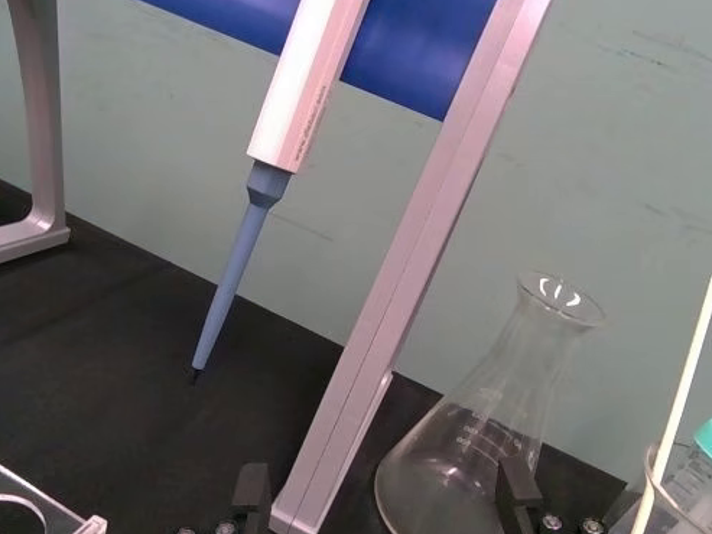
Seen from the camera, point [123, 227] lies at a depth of 83 cm.
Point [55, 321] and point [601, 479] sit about 39 cm from each other.
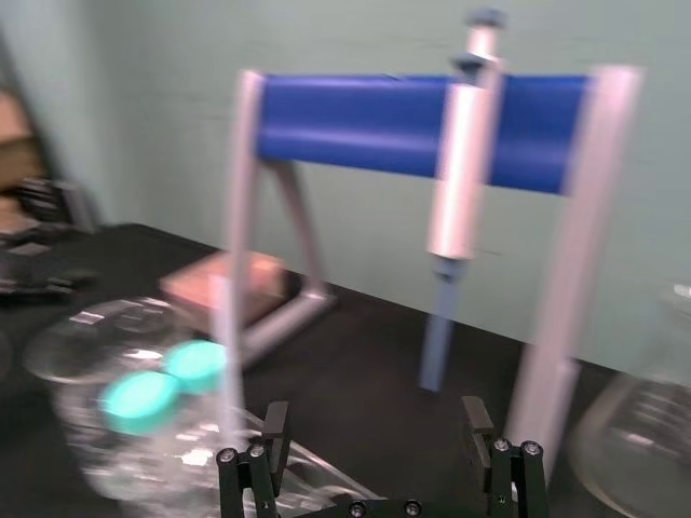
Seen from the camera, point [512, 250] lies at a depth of 70 cm.
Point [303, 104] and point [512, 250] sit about 48 cm from each other.
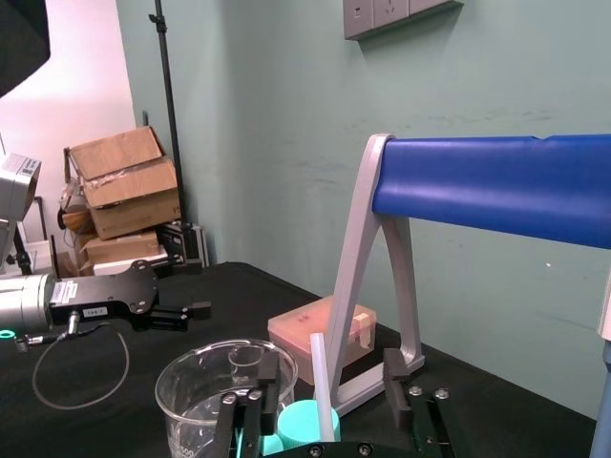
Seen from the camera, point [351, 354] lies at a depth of 47 cm.
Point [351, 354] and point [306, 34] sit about 83 cm from each other.
